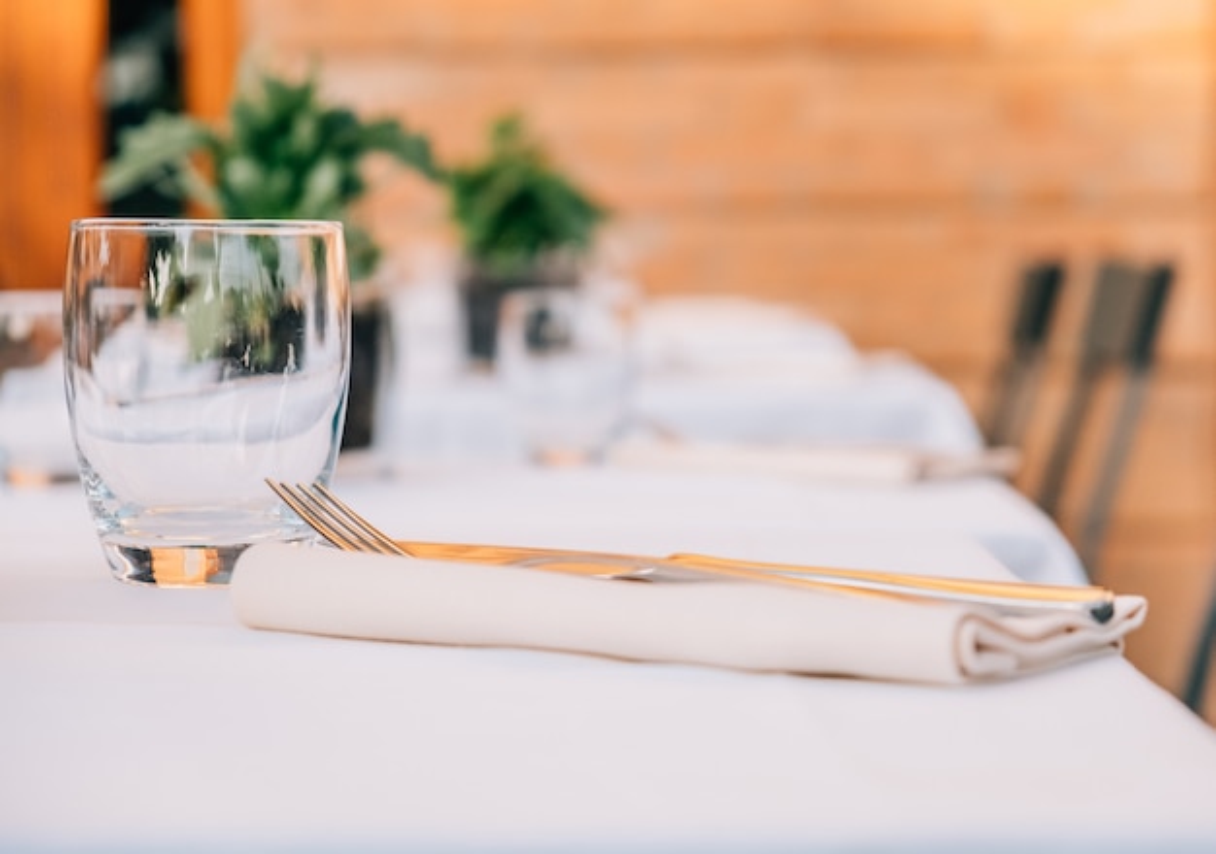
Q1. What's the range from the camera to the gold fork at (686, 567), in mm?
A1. 673 millimeters

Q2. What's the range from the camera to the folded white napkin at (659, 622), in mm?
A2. 643 millimeters

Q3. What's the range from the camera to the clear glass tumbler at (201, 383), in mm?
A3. 727 millimeters

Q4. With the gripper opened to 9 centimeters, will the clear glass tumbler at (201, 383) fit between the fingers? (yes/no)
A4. Yes

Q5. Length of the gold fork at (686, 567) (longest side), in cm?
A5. 20.9 centimeters

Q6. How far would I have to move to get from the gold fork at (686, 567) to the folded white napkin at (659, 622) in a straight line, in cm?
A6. 3.3 centimeters

